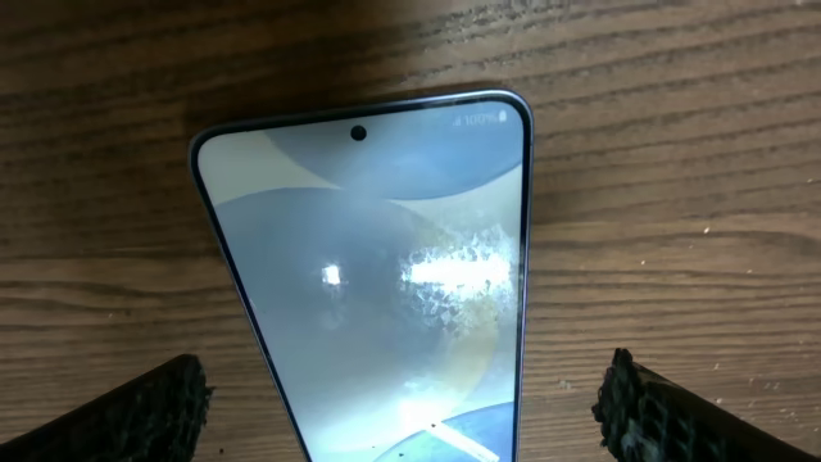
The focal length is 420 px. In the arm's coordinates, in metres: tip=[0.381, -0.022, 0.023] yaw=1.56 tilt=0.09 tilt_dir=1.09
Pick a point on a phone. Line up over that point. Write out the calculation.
Phone: pixel (366, 198)
Going straight down, the gripper lands at: (401, 315)
Error right in the image ≈ -0.008 m
Error up in the image ≈ 0.036 m
Image right, in the arm's axes = (cos(yaw), sin(yaw)) = (cos(1.56), sin(1.56)) = (0.011, 1.000)
Image up, in the arm's axes = (-sin(yaw), cos(yaw)) = (-1.000, 0.011)
Move = error right × image right + error up × image up = -0.008 × (0.011, 1.000) + 0.036 × (-1.000, 0.011) = (-0.036, -0.008) m
Goal = tip + move = (0.381, -0.022) + (-0.036, -0.008) = (0.345, -0.030) m
Distance to move = √((-0.036)² + (-0.008)²) = 0.037 m
Lined up already (within 0.02 m)? 0.037 ≥ 0.02, so no
